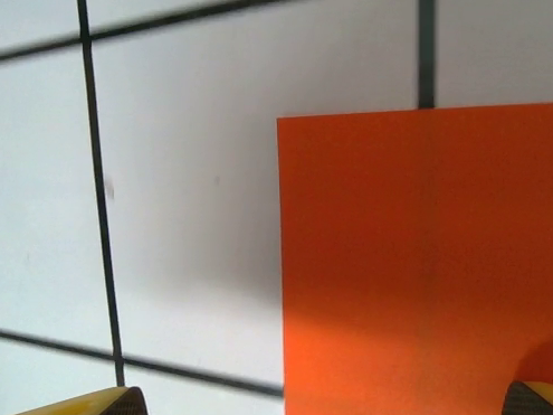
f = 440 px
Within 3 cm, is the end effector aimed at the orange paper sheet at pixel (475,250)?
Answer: No.
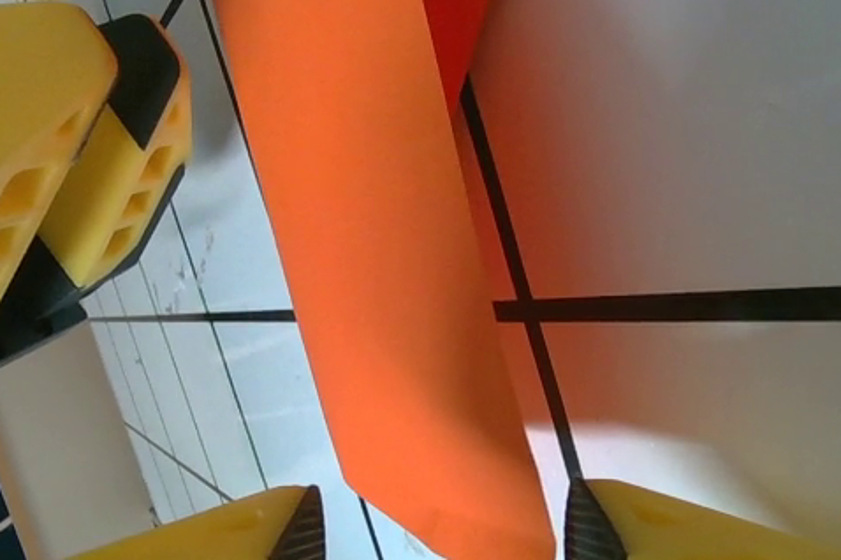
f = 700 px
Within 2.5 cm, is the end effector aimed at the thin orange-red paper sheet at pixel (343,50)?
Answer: No.
